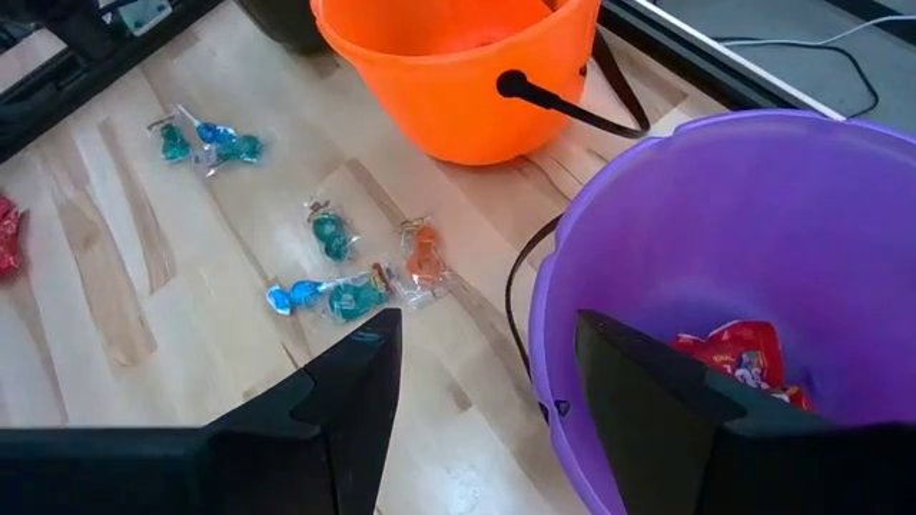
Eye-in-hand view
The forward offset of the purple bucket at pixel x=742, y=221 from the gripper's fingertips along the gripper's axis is 13.0 centimetres.
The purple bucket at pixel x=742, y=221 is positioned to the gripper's right.
